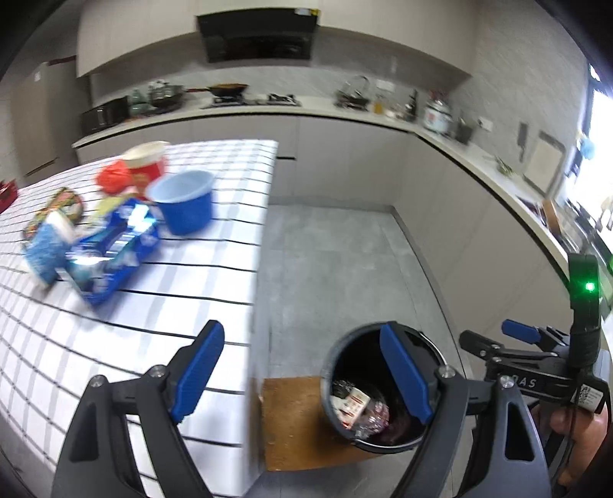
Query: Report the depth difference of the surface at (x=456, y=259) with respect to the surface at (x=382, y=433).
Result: 0.677 m
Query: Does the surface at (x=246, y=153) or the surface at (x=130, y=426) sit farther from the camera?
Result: The surface at (x=246, y=153)
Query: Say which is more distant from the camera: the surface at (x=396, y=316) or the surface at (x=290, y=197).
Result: The surface at (x=290, y=197)
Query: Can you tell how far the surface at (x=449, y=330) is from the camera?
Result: 1.125 m
